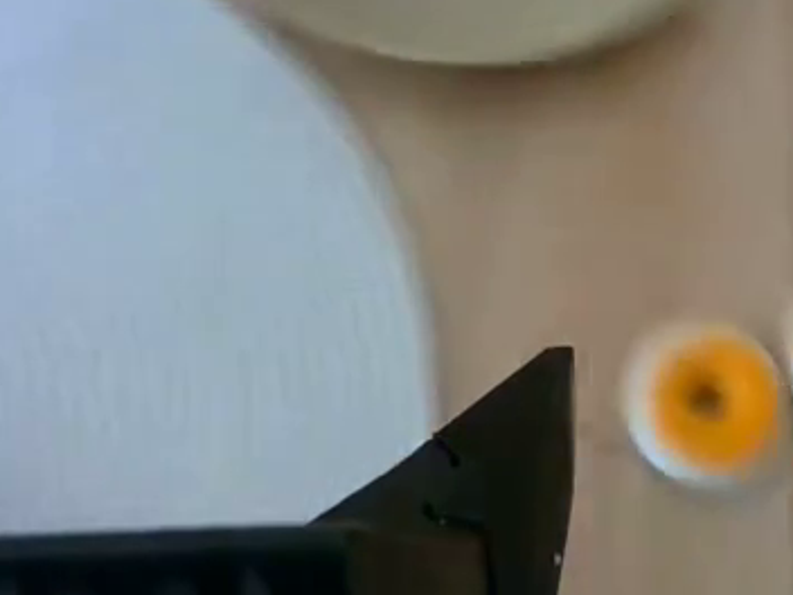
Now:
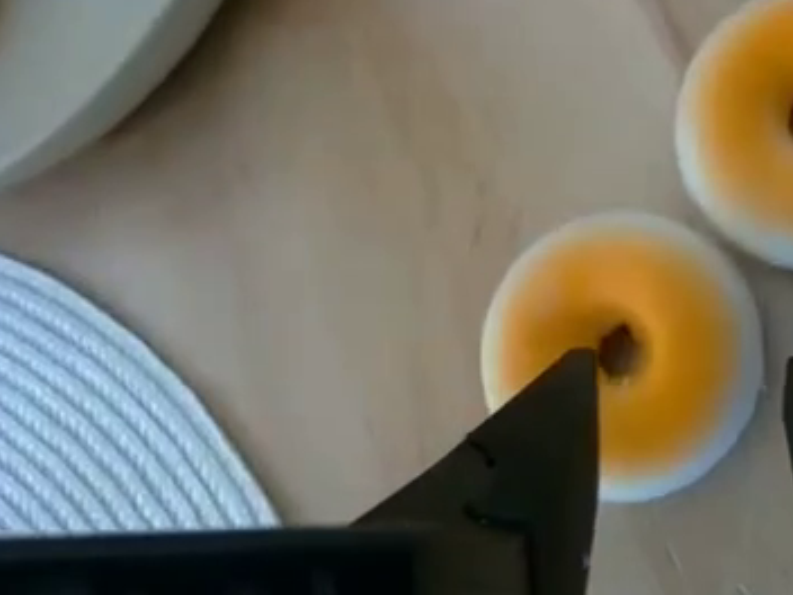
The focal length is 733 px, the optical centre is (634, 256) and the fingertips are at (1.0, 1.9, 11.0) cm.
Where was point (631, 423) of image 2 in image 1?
[704, 439]
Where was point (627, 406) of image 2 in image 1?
[701, 430]
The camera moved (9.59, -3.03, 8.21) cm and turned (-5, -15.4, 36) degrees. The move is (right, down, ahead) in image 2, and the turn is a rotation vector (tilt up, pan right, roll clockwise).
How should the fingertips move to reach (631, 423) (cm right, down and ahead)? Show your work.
In image 1: (704, 439)
Lens distortion: small
Corrected for the turn = (704, 439) rotated by (5, 15.4, -36) degrees = (981, 245)
Disparity in x = 981 - 631 = 350 px
Pixels from centre = 981 - 634 = 347 px
Depth = (focal length * move right - pixels from centre * move ahead) / disparity = (733 * 9.59 - 347 * 8.21) / 350 = (7029.47 - 2848.87) / 350 = 4180.6 / 350 = 11.9 cm
Right of the camera = (x - centre x) * depth / focal length = (631 - 634) * 11.9 / 733 = 0.0 cm
Down from the camera = (y - centre y) * depth / focal length = (423 - 256) * 11.9 / 733 = 2.7 cm
From the fingertips = (right, down, depth) - fingertips = (0.0, 2.7, 11.9) - (1.0, 1.9, 11.0) = (-1.0, 0.8, 0.9) cm
Would the fingertips close on that exact spot? maybe
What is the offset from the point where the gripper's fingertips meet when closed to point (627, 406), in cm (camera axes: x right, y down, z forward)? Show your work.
In image 1: (701, 430)
Lens distortion: small
Corrected for the turn = (701, 430) rotated by (5, 15.4, -36) degrees = (973, 239)
Disparity in x = 973 - 627 = 346 px
Pixels from centre = 973 - 634 = 339 px
Depth = (focal length * move right - pixels from centre * move ahead) / disparity = (733 * 9.59 - 339 * 8.21) / 346 = (7029.47 - 2783.19) / 346 = 4246.28 / 346 = 12.3 cm
Right of the camera = (x - centre x) * depth / focal length = (627 - 634) * 12.3 / 733 = -0.1 cm
Down from the camera = (y - centre y) * depth / focal length = (406 - 256) * 12.3 / 733 = 2.5 cm
From the fingertips = (right, down, depth) - fingertips = (-0.1, 2.5, 12.3) - (1.0, 1.9, 11.0) = (-1.1, 0.6, 1.3) cm
Would the fingertips close on that exact spot? maybe
